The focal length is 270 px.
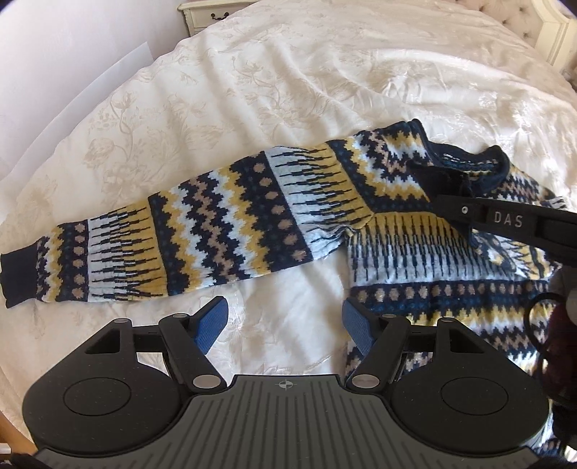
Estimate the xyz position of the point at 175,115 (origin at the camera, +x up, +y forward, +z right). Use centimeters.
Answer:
(18.1, 33.6, -16.1)

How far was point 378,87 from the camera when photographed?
15.47 inches

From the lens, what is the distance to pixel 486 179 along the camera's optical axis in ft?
1.017

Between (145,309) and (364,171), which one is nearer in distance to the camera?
(145,309)

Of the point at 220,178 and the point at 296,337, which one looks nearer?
the point at 296,337

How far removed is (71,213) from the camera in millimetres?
260

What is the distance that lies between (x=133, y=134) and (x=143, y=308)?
0.813ft

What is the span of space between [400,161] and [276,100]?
0.214 meters

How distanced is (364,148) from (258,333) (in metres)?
0.256

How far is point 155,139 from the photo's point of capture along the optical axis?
0.316 meters

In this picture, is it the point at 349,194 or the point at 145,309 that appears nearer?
the point at 145,309

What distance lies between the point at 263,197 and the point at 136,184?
162 millimetres

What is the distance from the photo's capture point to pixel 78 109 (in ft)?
2.726

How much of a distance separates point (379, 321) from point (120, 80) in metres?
1.506

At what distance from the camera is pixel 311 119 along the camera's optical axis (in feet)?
1.167

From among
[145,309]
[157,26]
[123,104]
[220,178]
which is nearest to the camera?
[145,309]

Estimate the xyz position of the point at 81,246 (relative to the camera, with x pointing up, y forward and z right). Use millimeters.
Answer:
(-6, 235, -227)

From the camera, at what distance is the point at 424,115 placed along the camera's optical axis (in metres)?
0.350

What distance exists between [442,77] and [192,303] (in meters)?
0.649

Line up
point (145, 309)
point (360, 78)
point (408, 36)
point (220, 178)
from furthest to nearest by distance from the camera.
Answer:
point (408, 36)
point (360, 78)
point (220, 178)
point (145, 309)

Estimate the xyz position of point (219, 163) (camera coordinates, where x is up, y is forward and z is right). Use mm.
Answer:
(92, 304, -79)

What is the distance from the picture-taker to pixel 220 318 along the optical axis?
0.416 ft

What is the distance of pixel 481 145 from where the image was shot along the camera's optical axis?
0.345 meters
